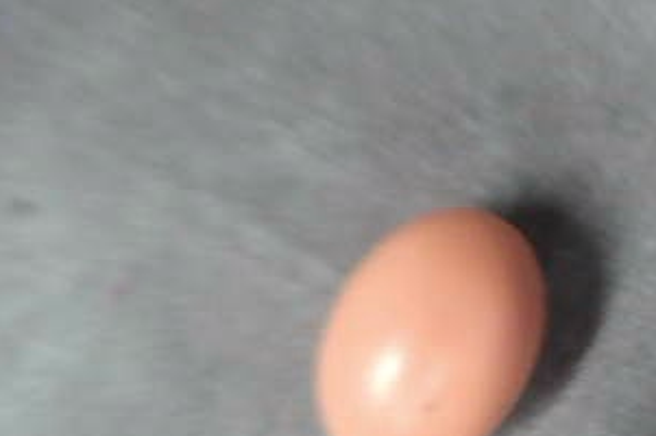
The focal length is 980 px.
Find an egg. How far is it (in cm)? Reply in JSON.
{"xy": [432, 338], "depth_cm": 19.0}
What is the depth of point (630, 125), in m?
0.218
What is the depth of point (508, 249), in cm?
19.6
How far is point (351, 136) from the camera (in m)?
0.243
